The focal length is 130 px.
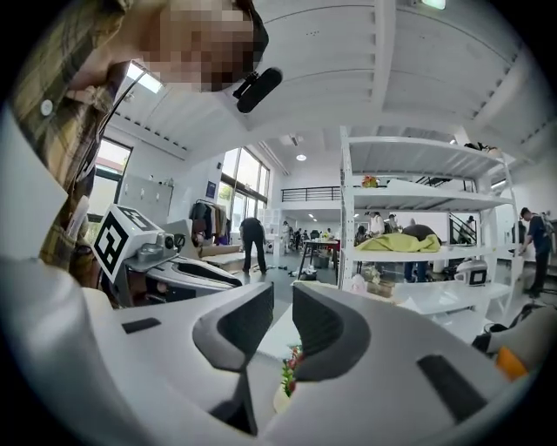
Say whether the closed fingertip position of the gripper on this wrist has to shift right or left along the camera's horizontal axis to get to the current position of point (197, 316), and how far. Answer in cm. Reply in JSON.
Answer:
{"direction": "left", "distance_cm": 3.3}

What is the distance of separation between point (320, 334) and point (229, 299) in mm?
62

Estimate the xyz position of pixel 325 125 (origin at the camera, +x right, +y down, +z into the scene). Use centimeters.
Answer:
(68.3, -143.8, 165.7)

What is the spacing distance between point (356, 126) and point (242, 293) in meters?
2.256

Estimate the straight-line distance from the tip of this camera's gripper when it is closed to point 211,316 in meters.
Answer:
0.062

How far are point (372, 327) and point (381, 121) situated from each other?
7.346ft

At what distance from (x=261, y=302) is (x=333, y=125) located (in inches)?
88.92

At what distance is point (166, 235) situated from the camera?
5.83 inches

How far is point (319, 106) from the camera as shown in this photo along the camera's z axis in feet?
4.521

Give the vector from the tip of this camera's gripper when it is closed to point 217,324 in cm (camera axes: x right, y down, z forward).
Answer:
(-2.2, -0.5, -5.8)

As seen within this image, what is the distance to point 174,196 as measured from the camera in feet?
7.538

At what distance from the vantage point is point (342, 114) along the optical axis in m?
1.375

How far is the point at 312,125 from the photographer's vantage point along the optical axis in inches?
68.06

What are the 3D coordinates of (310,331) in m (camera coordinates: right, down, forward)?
(0.022, 0.077, 0.075)

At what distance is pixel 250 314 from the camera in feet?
0.228

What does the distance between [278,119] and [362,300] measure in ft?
7.840

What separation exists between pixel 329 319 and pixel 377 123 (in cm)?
224.8

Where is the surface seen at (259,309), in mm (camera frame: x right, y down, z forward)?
(-13, 58, 78)

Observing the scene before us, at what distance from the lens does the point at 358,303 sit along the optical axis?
65 mm

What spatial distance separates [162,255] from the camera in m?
0.134

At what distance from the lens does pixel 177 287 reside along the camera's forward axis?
0.328ft
